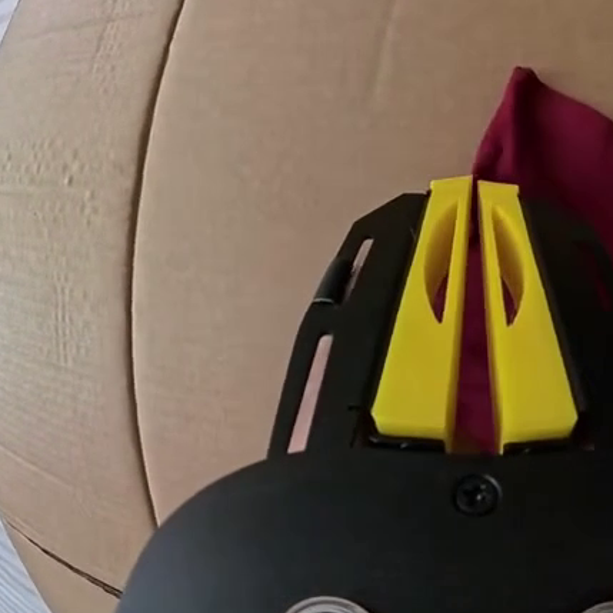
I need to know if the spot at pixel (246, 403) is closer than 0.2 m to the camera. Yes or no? no
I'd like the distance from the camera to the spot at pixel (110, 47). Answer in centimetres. 33.1
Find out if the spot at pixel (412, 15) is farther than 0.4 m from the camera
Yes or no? no
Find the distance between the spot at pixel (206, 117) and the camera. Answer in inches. 11.8
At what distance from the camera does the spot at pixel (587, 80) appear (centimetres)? 19.2
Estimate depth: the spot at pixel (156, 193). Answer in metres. 0.320
